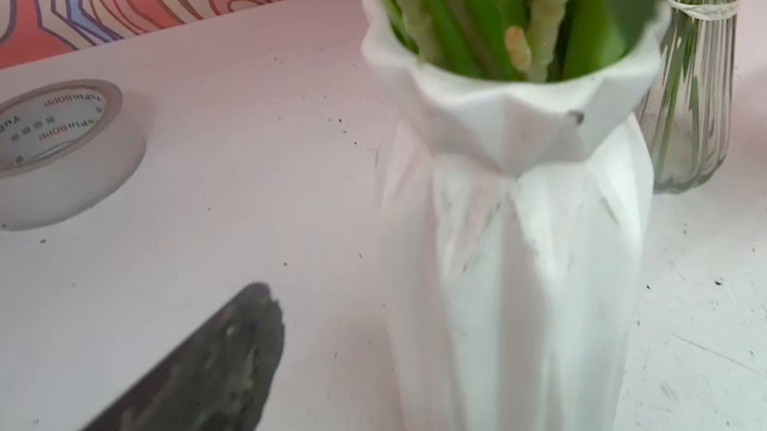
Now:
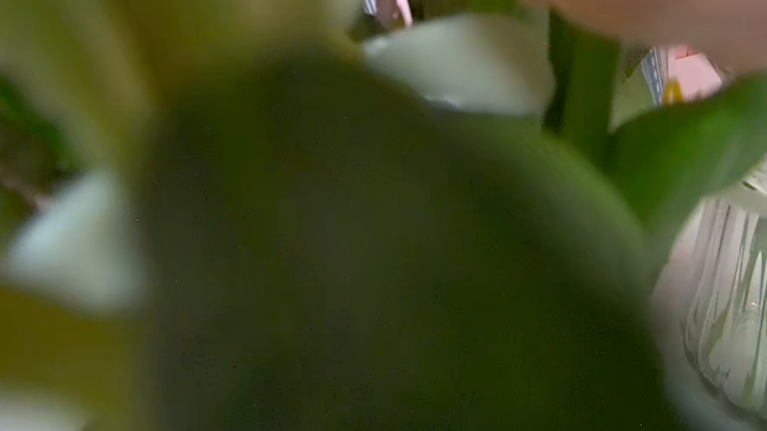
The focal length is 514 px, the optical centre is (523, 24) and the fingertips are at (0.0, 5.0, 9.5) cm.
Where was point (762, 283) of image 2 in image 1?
[661, 80]
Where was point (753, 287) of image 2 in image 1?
[654, 84]
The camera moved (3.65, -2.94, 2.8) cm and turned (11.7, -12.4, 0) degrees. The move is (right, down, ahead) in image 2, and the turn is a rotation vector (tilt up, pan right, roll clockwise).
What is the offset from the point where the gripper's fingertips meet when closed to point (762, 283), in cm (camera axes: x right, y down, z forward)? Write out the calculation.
In image 1: (661, 80)
Lens distortion: small, but non-square pixels can throw off triangulation
Depth by eye ~ 29.1 cm
Right of the camera ~ 13.5 cm
Down from the camera ~ 13.8 cm
From the fingertips = (right, down, depth) - fingertips = (13.5, 13.8, 29.1) - (0.0, 5.0, 9.5) = (13.5, 8.8, 19.6) cm
Would the fingertips close on that exact spot? no
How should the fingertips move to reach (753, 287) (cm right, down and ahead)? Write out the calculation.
In image 1: (654, 84)
Lens distortion: small, but non-square pixels can throw off triangulation
Depth by eye ~ 29.6 cm
Right of the camera ~ 13.2 cm
Down from the camera ~ 14.2 cm
From the fingertips = (right, down, depth) - fingertips = (13.2, 14.2, 29.6) - (0.0, 5.0, 9.5) = (13.2, 9.2, 20.1) cm
Would the fingertips close on that exact spot? no
